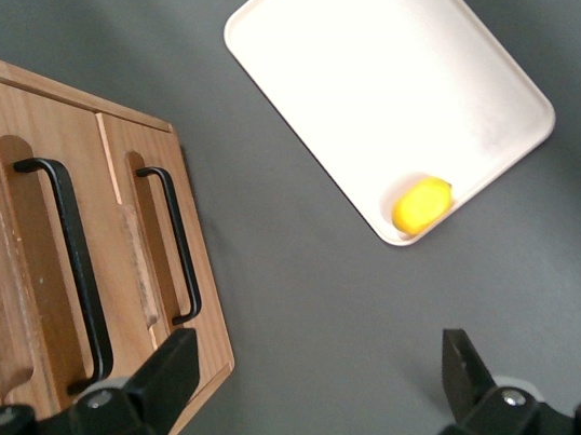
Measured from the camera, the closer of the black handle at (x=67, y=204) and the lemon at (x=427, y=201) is the black handle.
